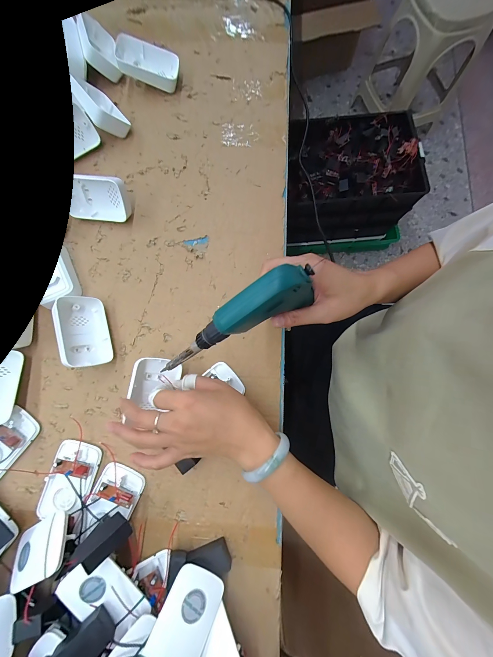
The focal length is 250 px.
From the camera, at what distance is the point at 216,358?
0.347 meters

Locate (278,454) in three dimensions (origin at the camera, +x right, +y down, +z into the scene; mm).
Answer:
(33, 131, 257)

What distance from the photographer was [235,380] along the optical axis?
1.126 ft

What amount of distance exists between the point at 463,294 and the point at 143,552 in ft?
1.493

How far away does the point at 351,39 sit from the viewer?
1.136 meters

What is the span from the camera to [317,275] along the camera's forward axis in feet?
0.854

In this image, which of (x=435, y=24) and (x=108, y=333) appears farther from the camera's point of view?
(x=435, y=24)

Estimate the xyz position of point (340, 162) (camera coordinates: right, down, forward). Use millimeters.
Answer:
(322, -571, 848)

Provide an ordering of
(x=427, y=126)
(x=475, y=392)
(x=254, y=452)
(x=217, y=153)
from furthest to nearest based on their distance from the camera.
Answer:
(x=427, y=126), (x=217, y=153), (x=254, y=452), (x=475, y=392)

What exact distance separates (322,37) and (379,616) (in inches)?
70.62

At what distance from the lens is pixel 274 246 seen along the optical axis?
0.380 meters

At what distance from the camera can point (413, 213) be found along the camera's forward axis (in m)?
1.233

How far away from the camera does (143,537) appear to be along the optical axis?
0.313m

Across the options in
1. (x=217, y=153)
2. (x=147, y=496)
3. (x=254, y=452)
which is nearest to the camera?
(x=254, y=452)

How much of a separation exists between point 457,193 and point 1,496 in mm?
1904

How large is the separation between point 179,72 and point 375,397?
1.941 feet

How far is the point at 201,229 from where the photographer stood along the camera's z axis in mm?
388

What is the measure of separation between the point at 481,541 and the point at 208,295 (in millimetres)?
352

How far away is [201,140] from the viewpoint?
0.414 metres

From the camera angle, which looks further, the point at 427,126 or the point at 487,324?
the point at 427,126

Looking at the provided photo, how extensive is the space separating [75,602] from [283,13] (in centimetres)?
90.2

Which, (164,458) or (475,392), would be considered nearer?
(475,392)

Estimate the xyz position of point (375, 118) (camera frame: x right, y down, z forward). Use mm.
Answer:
(436, -710, 834)
